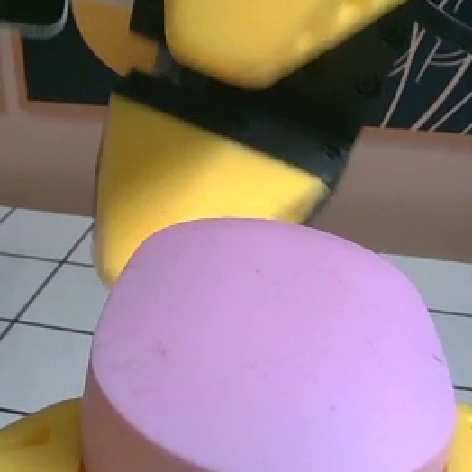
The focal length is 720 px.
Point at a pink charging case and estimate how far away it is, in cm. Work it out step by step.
Location: (267, 406)
Edge pixels: (81, 417), (454, 417)
Size in the image = 454 − 81 = 373 px
Actual size ≈ 3.7 cm
Depth = focal length × actual size ÷ size in the image = 720 × 3.7 ÷ 373 = 7.1 cm
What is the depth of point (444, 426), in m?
0.069
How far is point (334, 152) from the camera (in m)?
0.188
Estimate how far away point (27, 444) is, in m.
0.077
